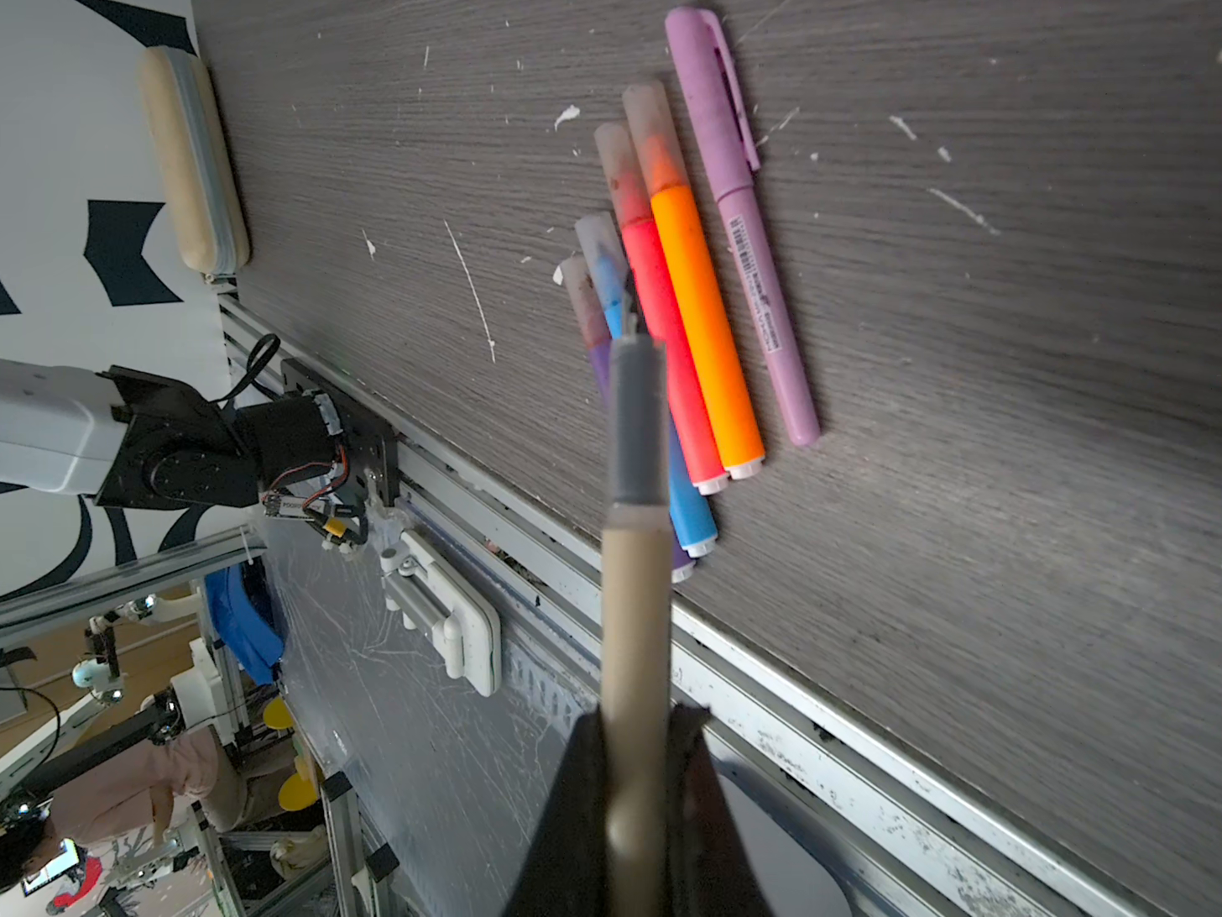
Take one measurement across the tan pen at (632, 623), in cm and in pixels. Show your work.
Physical span ≈ 1.0 cm
Edge pixels: (602, 623), (669, 625)
Span in pixels = √((669 − 602)² + (625 − 623)²) = 67 px
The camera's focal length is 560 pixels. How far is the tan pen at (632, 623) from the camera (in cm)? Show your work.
Depth = focal length × physical span ÷ span in pixels = 560 × 1.0 ÷ 67 = 8.4 cm
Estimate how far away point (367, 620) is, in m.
0.52
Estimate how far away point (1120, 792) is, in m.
0.15
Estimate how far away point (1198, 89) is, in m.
0.12
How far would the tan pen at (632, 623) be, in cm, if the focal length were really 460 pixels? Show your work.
Depth = focal length × physical span ÷ span in pixels = 460 × 1.0 ÷ 67 = 6.9 cm
